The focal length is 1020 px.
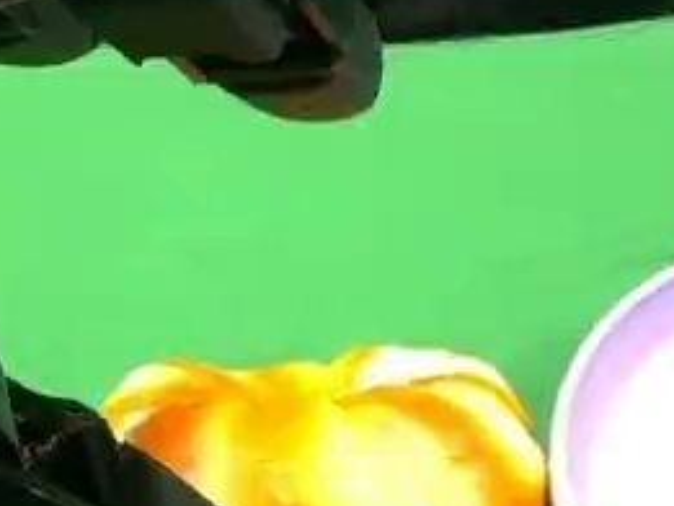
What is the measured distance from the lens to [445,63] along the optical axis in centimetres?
47.3

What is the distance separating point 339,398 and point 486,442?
31 mm

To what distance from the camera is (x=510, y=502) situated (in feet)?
0.699

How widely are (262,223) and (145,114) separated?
0.396ft

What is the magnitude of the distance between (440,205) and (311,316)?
7.6 cm

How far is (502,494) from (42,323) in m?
0.176

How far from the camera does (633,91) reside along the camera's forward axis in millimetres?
430

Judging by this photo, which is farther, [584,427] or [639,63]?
[639,63]

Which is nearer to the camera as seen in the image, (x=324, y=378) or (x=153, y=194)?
(x=324, y=378)

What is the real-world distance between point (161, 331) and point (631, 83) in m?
0.229

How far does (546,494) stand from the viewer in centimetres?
22.4

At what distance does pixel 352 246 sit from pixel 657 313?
0.362 ft

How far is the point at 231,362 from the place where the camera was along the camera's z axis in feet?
0.998

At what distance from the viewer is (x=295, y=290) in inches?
13.15

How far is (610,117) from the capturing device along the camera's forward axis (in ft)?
1.355

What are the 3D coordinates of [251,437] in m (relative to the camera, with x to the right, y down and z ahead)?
(-0.017, 0.036, 0.199)

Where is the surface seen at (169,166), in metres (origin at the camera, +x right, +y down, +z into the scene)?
(-0.069, -0.036, 0.416)

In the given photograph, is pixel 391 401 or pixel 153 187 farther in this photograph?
pixel 153 187

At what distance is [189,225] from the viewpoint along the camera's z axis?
0.374 metres

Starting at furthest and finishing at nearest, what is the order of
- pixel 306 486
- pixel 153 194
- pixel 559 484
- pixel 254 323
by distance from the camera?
pixel 153 194 > pixel 254 323 > pixel 559 484 > pixel 306 486

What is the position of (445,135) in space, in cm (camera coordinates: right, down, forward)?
(4.2, -4.7, 41.4)

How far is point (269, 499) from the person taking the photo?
0.612ft

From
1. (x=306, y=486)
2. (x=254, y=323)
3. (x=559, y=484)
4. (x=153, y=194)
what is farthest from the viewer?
(x=153, y=194)
